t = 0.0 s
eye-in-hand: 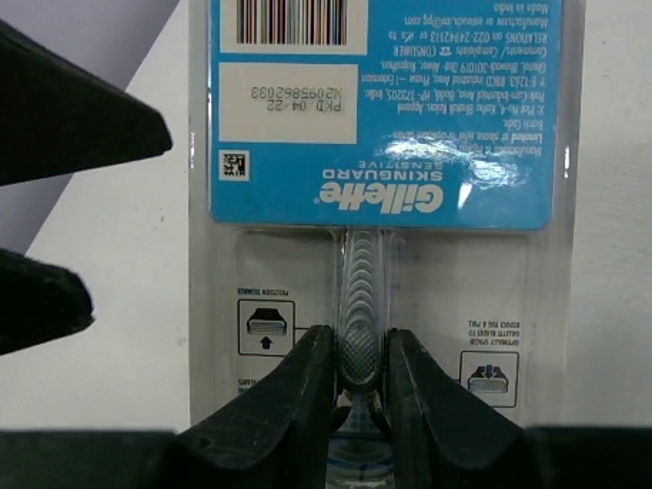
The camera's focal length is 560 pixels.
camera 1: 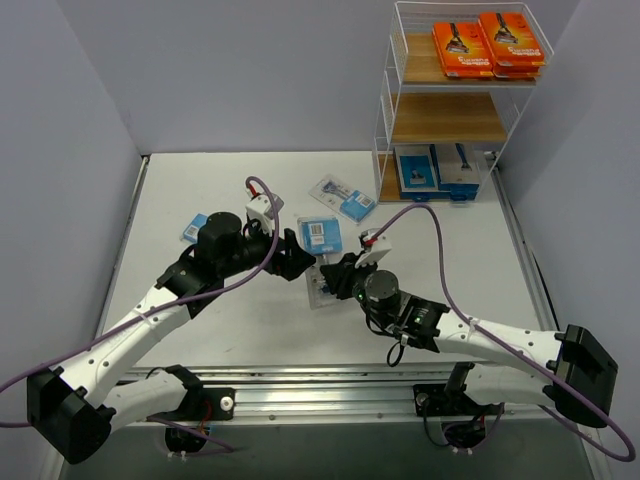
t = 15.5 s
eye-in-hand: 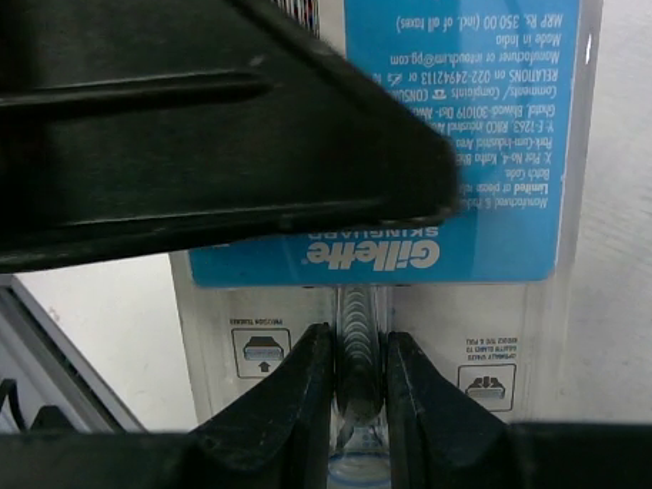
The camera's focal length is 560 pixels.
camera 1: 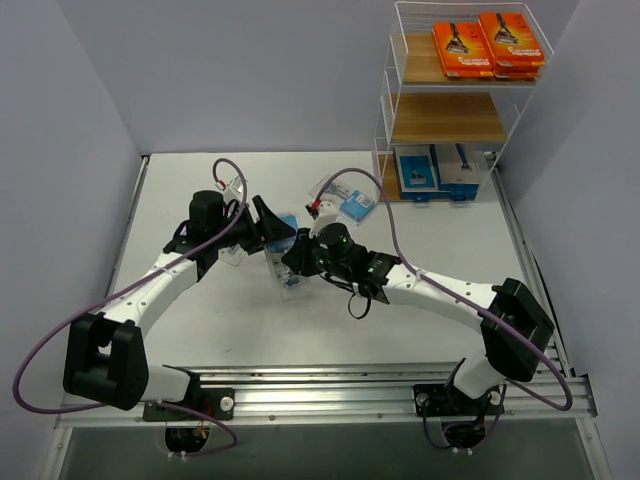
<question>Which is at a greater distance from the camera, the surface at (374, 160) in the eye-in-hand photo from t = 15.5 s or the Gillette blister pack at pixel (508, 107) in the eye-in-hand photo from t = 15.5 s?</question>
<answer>The Gillette blister pack at pixel (508, 107) in the eye-in-hand photo from t = 15.5 s.</answer>
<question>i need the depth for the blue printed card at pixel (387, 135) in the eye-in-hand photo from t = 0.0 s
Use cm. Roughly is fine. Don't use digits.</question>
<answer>Thirteen centimetres.</answer>
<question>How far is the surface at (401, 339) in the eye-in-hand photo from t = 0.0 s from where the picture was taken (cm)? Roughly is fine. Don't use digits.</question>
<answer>Thirteen centimetres.</answer>
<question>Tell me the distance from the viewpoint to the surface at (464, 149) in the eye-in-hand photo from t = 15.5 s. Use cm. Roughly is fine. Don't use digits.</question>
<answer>Eleven centimetres.</answer>
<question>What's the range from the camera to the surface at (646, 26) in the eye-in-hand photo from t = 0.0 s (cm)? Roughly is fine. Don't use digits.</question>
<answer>Thirty-six centimetres.</answer>
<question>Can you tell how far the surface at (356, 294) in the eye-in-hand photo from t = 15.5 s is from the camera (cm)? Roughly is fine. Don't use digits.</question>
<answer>Fifteen centimetres.</answer>
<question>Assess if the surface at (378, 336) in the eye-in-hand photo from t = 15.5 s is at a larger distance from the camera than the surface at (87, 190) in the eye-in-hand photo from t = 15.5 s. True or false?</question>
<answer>True.</answer>
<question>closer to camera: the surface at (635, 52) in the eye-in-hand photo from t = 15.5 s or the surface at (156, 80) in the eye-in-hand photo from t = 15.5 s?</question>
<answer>The surface at (156, 80) in the eye-in-hand photo from t = 15.5 s.</answer>
